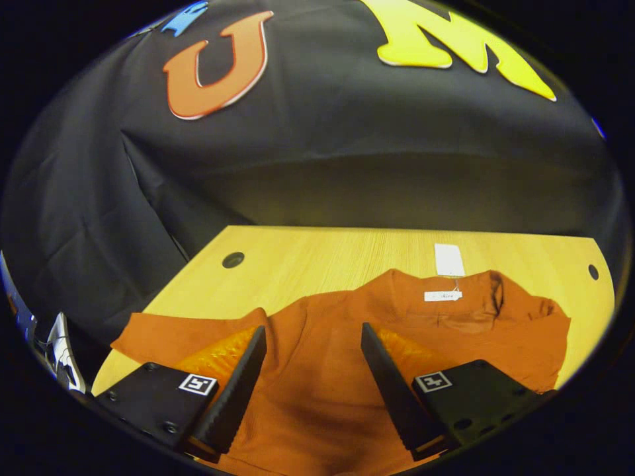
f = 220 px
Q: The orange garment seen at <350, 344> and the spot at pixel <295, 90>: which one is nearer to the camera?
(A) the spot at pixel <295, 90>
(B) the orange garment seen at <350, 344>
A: (B)
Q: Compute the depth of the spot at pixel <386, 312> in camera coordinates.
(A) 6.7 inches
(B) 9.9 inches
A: (B)
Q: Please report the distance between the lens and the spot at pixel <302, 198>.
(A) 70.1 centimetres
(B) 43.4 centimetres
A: (B)
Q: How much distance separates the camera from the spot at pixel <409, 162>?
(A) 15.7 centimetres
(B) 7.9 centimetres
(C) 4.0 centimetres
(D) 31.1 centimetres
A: (D)
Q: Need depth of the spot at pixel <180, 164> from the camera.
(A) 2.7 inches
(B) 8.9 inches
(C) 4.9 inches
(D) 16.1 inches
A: (D)
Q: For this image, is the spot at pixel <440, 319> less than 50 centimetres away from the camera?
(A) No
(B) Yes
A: (B)
